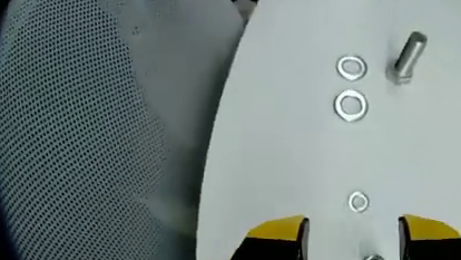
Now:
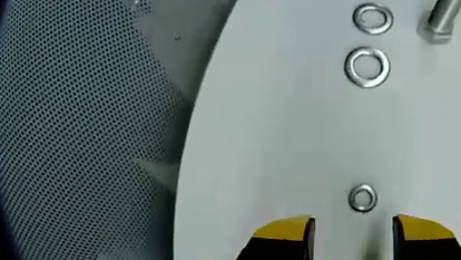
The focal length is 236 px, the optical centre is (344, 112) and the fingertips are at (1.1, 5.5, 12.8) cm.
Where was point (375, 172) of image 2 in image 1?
[364, 183]
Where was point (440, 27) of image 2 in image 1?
[403, 72]
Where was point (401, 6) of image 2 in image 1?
[372, 54]
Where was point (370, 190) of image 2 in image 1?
[363, 196]
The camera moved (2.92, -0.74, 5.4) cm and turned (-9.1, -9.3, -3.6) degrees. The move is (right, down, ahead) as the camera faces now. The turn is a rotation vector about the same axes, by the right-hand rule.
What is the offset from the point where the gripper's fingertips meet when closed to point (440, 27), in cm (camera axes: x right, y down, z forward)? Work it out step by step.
Match in image 1: (403, 72)
Lens distortion: too large to triangulate
Estimated depth ≈ 17.5 cm
Right of the camera ≈ 8.0 cm
Down from the camera ≈ -7.1 cm
Offset = (right, down, depth) − fingertips = (8.0, -7.1, 17.5) − (1.1, 5.5, 12.8) = (6.9, -12.6, 4.7) cm
Between the fingers? no
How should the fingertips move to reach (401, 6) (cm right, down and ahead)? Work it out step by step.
Match in image 1: (372, 54)
Lens distortion: too large to triangulate
Estimated depth ≈ 20.3 cm
Right of the camera ≈ 5.4 cm
Down from the camera ≈ -10.1 cm
Offset = (right, down, depth) − fingertips = (5.4, -10.1, 20.3) − (1.1, 5.5, 12.8) = (4.3, -15.6, 7.5) cm
Between the fingers? no
